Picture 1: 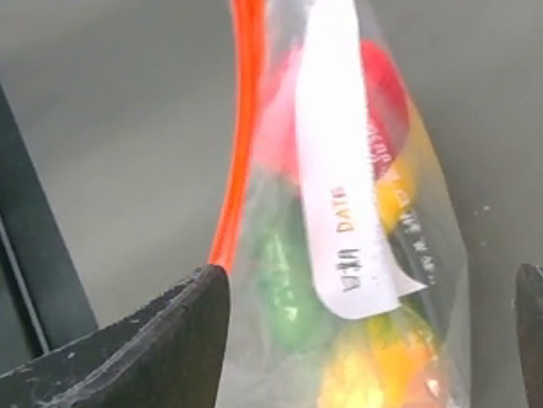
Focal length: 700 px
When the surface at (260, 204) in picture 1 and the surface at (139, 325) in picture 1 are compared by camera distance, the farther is the surface at (260, 204) in picture 1.
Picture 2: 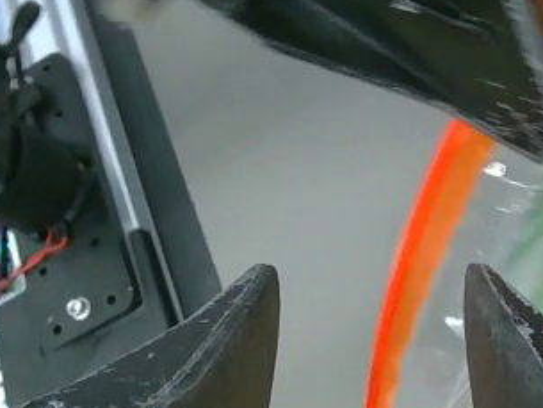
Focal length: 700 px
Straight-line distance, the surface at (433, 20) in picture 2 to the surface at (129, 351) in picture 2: 0.340 metres.
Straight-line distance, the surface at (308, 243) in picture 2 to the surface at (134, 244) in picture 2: 0.113 metres.
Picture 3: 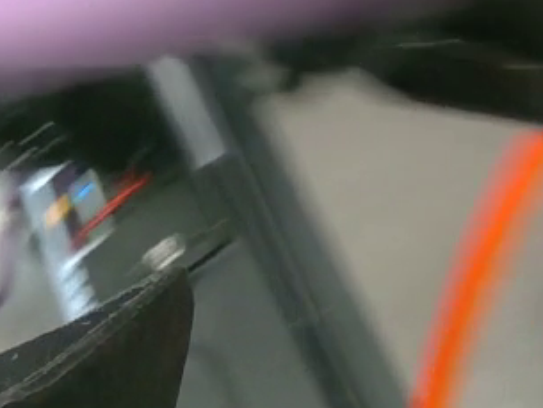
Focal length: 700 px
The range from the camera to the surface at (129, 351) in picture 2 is 0.432 metres.
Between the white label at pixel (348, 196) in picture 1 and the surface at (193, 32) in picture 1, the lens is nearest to the white label at pixel (348, 196) in picture 1.
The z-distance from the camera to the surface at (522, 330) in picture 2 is 0.099 metres.
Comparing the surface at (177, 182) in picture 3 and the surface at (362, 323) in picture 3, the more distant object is the surface at (177, 182) in picture 3.
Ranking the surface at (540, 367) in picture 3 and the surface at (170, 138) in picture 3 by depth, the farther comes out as the surface at (170, 138) in picture 3.
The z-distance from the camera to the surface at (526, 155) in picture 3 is 0.313 metres.
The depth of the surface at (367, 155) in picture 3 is 0.357 metres.
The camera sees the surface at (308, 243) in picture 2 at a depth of 0.405 metres.
